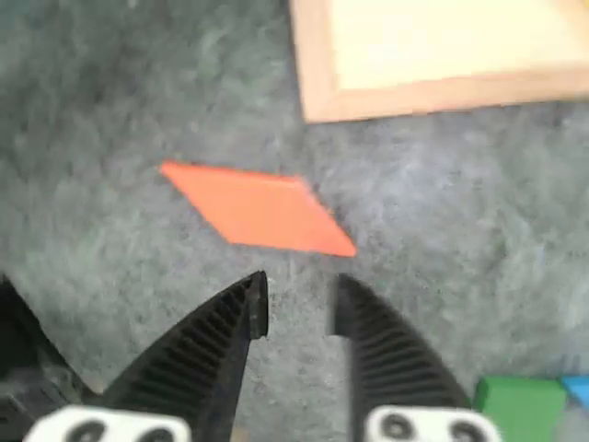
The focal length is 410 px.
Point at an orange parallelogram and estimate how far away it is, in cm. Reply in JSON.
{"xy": [259, 208], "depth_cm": 15.2}
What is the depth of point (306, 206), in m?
0.152
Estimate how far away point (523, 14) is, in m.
0.134
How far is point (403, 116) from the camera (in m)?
0.146
